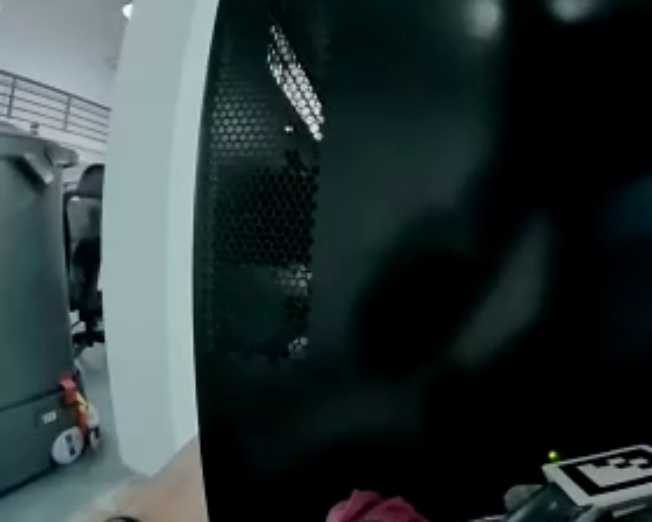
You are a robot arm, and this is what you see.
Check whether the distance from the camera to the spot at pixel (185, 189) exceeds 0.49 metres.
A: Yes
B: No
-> A
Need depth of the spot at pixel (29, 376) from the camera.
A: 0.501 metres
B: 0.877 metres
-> B
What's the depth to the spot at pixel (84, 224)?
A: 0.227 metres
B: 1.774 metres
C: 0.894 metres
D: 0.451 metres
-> B
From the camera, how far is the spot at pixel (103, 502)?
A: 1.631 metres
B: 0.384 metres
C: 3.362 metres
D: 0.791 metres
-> D
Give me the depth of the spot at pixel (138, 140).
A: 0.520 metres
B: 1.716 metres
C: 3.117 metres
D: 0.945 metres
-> D
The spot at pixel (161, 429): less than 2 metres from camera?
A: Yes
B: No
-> A
